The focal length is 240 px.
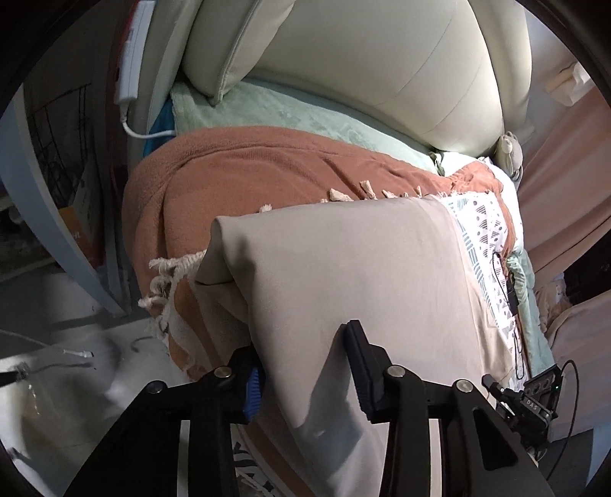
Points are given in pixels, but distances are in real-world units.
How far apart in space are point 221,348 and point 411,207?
0.225 meters

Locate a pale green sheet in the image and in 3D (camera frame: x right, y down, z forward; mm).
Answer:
(290, 114), at (-19, -180, 238)

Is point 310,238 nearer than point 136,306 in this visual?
Yes

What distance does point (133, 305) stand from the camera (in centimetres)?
41.8

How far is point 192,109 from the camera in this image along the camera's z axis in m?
0.153

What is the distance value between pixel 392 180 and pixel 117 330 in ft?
1.997

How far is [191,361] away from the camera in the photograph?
0.420 ft

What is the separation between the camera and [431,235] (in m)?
0.236

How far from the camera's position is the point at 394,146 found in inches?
16.90

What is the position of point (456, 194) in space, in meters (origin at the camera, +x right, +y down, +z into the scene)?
(0.384, -0.181, 0.492)

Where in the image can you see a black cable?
(508, 290)

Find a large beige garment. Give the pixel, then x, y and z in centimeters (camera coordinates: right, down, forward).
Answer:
(343,275), at (2.0, 0.6, 12.6)

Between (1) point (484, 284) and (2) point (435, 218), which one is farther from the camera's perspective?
(1) point (484, 284)

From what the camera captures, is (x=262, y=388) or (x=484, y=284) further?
(x=484, y=284)

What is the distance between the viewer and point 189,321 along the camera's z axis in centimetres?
12.2

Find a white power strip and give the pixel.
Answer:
(133, 57)

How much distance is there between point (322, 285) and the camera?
4.49 inches

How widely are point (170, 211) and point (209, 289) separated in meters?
0.060

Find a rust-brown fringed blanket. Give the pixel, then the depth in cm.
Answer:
[244,179], 15.2 cm

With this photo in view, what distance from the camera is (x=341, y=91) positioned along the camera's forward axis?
294mm

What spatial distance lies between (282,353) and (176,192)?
0.116 metres

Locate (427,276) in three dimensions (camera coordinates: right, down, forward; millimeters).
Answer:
(109, 10, 191)
